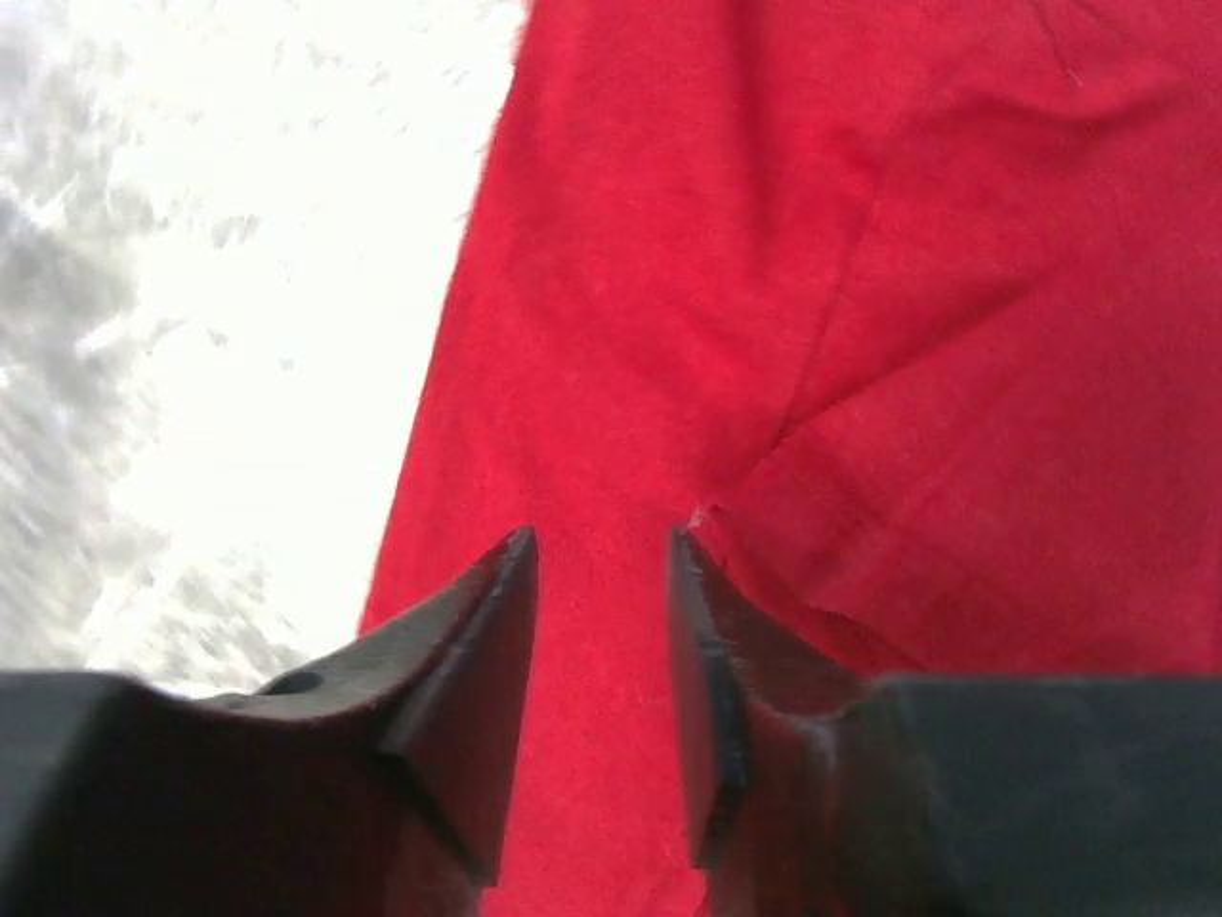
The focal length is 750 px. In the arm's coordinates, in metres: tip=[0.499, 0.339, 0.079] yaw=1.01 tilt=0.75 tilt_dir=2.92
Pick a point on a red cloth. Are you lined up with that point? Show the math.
Red cloth: pixel (846, 281)
Where the gripper would land if lowered vertically: (662, 495)
Error right in the image ≈ 0.043 m
Error up in the image ≈ 0.053 m
Image right, in the arm's axes = (cos(yaw), sin(yaw)) = (cos(1.01), sin(1.01)) = (0.532, 0.847)
Image up, in the arm's axes = (-sin(yaw), cos(yaw)) = (-0.847, 0.532)
Move = error right · image right + error up · image up = 0.043 · (0.532, 0.847) + 0.053 · (-0.847, 0.532) = (-0.022, 0.065) m
Goal = tip + move = (0.499, 0.339) + (-0.022, 0.065) = (0.477, 0.404) m
Distance to move = √((-0.022)² + 0.065²) = 0.069 m
Lined up (within 0.02 m)? 0.069 ≥ 0.02, so no
